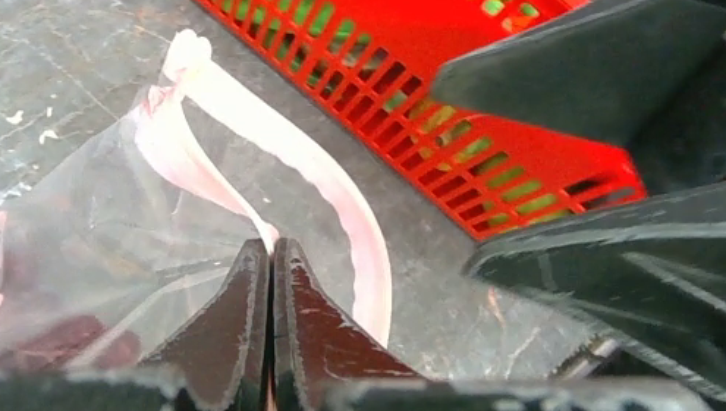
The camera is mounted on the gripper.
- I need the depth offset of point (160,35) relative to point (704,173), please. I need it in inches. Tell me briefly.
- Around 10.5 inches deeper.
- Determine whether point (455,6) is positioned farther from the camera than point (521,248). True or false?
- True
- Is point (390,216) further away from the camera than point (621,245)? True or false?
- True
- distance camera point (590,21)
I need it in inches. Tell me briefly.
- The depth is 7.9 inches.
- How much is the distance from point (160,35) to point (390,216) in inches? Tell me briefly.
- 9.1 inches or so.
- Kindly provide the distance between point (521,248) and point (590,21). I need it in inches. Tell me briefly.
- 3.4 inches
